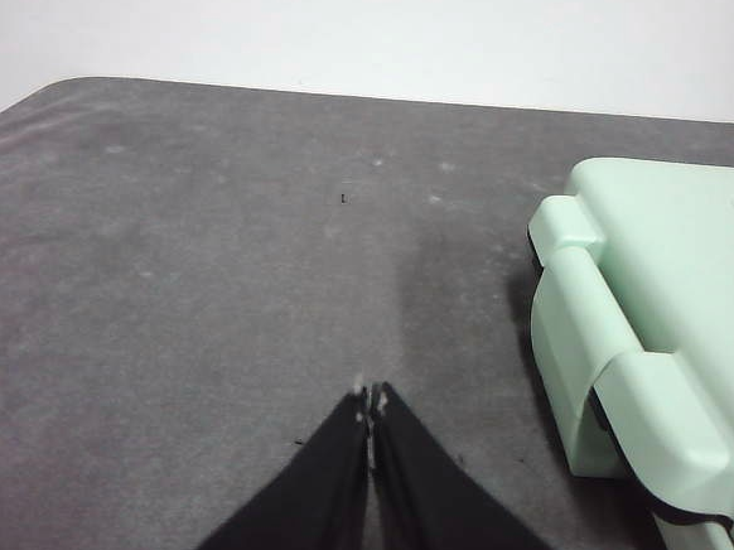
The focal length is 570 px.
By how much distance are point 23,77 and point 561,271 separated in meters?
0.691

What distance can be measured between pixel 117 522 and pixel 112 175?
317 millimetres

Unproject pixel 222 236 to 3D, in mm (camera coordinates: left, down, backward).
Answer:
(100, -27, -397)

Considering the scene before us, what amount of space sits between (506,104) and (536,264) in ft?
1.496

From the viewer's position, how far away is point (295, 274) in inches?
14.35

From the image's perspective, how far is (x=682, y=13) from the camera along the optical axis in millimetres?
630

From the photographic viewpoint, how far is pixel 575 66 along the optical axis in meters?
0.665

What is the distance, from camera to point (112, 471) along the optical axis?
23.9cm

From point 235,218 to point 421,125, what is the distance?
0.913ft

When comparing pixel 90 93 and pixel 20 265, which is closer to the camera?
pixel 20 265

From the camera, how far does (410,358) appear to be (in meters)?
0.307

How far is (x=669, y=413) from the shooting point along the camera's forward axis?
0.584ft

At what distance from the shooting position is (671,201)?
0.932ft

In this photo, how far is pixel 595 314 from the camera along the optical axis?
228 mm

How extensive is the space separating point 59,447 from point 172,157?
31.2 cm

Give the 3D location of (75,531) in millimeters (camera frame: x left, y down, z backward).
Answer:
(109, 96, -217)

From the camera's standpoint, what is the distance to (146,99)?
2.051 ft

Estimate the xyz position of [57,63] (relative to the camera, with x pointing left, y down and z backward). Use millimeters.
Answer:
(362, -247, -672)

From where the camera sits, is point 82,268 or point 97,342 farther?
point 82,268

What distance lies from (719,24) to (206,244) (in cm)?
61.9

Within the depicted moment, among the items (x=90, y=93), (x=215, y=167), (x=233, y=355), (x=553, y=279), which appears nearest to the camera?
(x=553, y=279)

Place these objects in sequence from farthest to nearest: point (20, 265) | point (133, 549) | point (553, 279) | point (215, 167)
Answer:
point (215, 167) → point (20, 265) → point (553, 279) → point (133, 549)
